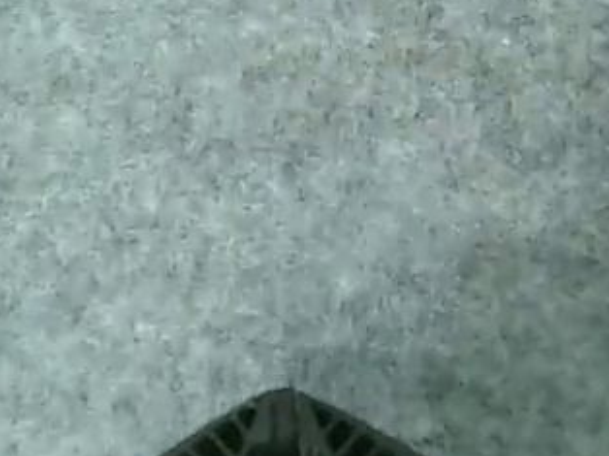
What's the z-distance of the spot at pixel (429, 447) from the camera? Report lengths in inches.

Roughly 5.9 in.

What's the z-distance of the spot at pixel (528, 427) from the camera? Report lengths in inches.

Roughly 5.9 in.

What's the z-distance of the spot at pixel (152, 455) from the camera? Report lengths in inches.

Roughly 6.0 in.

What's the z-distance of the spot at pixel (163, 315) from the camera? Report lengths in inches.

Roughly 6.4 in.

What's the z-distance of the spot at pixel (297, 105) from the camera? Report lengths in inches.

Roughly 6.9 in.

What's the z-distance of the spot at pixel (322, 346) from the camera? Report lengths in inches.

Roughly 6.2 in.

